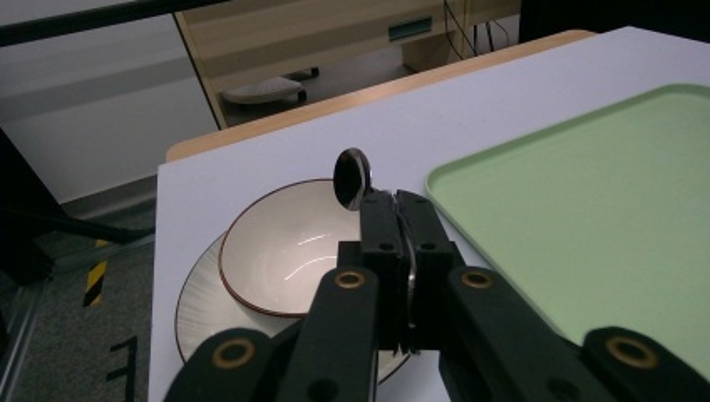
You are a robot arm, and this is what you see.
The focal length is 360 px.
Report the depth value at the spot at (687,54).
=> 0.515 m
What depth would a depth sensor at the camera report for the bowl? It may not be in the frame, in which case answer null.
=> 0.267 m
